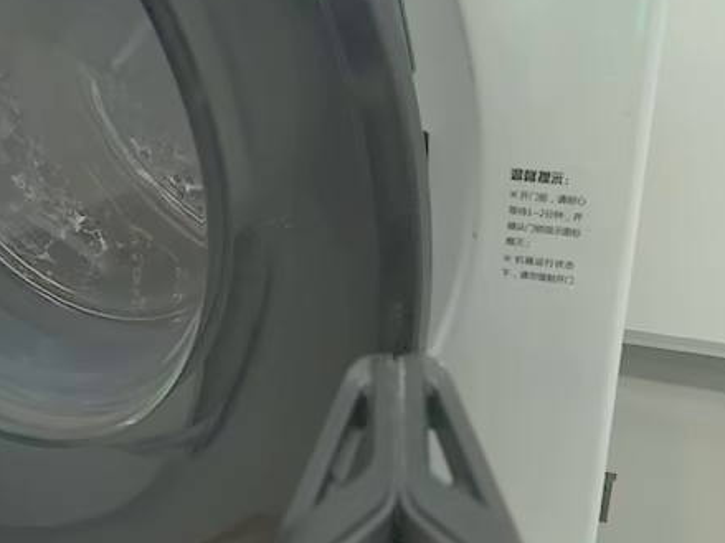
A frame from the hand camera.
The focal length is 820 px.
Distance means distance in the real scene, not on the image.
For the log: distance between point (362, 187) and point (610, 316)? A rough figure will do. Spell it out.
Twelve centimetres
For the log: distance between point (671, 193) and point (301, 349)? A rough figure will do. Spell it out.
Seventy-five centimetres
For the log: distance between point (633, 27) and point (263, 94)? A rough figure will do. Spell it out.
Thirteen centimetres
Between point (362, 187) and point (610, 316), what's closest to the camera?
Point (362, 187)
Distance from camera: which is greater, point (263, 94) or point (671, 193)?
Point (671, 193)
